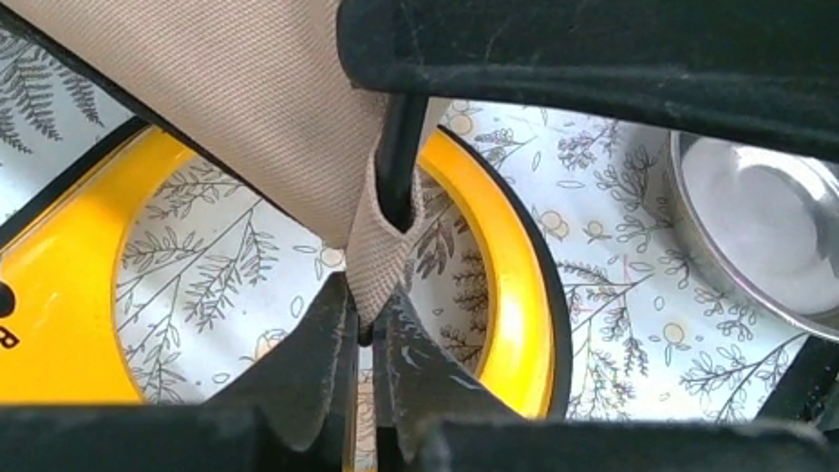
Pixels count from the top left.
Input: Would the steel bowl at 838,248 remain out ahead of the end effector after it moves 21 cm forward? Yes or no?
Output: no
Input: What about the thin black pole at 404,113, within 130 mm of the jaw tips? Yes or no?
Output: yes
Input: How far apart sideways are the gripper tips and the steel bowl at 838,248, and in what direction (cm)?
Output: right: 21.7 cm
